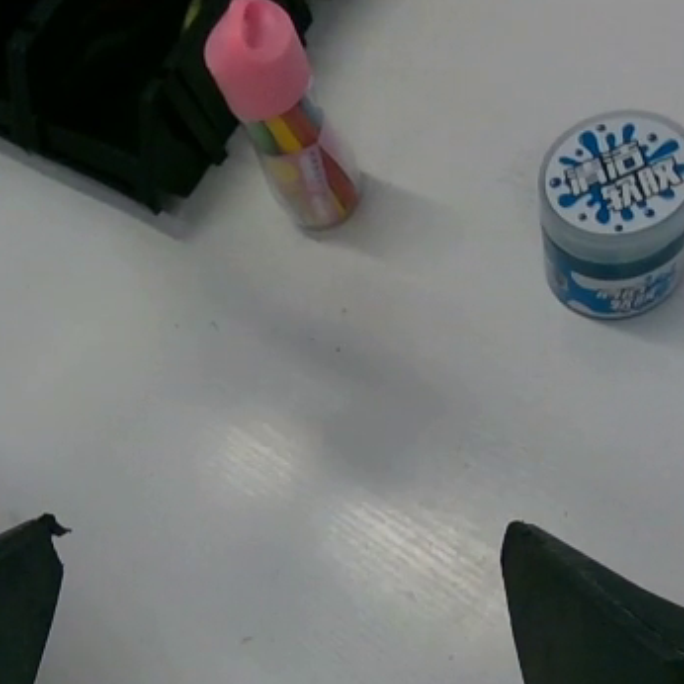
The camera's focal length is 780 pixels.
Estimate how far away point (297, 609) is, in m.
0.374
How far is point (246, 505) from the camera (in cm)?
40.1
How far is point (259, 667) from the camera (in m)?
0.370
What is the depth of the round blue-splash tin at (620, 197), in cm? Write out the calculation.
Physical size ≈ 8.9 cm
Endpoints: (620, 111), (620, 317)
Size in pixels = 317 - 111 = 206 px
Distance from the camera = focal length * physical size / size in pixels = 780 * 8.9 / 206 = 33.7 cm
